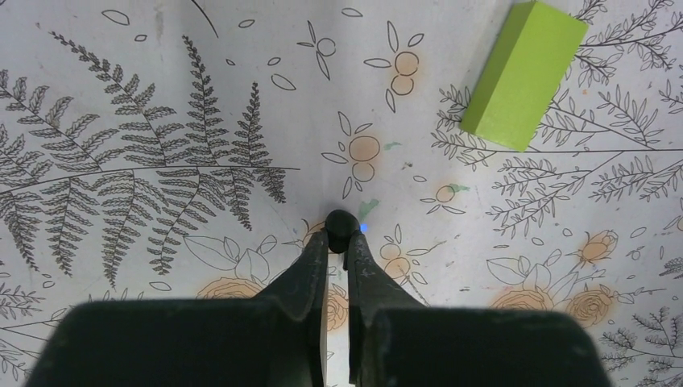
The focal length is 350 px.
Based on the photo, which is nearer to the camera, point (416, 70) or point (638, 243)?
point (416, 70)

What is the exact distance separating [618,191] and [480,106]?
0.091 meters

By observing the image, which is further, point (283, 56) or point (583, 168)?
point (583, 168)

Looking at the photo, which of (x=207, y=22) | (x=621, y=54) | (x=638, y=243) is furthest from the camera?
(x=638, y=243)

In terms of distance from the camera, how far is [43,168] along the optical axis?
0.133 meters

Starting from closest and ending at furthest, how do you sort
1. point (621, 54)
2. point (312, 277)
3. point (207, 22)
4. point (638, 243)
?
point (312, 277), point (207, 22), point (621, 54), point (638, 243)

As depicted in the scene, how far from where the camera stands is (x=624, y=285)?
18.6 centimetres

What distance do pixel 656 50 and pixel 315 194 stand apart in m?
0.154

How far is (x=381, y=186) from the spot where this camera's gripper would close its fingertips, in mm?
30

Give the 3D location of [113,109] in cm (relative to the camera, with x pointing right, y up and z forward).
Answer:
(-8.6, 3.3, 12.8)

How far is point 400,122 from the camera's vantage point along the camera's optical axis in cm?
14.2

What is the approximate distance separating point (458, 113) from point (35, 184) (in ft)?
0.562

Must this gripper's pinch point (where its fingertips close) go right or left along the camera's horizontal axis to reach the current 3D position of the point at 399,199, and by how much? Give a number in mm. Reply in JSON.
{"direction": "right", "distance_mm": 27}

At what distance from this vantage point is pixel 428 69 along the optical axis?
13.5 centimetres

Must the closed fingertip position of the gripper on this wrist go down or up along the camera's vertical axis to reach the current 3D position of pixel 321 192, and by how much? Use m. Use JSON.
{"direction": "up", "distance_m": 0.021}

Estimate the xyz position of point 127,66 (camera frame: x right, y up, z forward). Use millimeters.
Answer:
(-78, 47, 124)

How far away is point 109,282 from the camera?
152 millimetres

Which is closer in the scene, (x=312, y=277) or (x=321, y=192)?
(x=312, y=277)

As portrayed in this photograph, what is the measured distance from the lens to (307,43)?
0.418 feet

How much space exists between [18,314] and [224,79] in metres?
0.141

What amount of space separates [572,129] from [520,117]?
37mm

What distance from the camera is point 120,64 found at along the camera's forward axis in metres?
0.123

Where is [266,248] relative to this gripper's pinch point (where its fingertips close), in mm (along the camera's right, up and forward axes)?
(-32, -4, 6)

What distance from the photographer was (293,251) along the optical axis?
157 millimetres

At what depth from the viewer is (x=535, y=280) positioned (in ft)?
0.584

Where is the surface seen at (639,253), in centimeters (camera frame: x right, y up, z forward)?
(15.5, -3.0, 18.0)

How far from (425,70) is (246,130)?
0.074 m
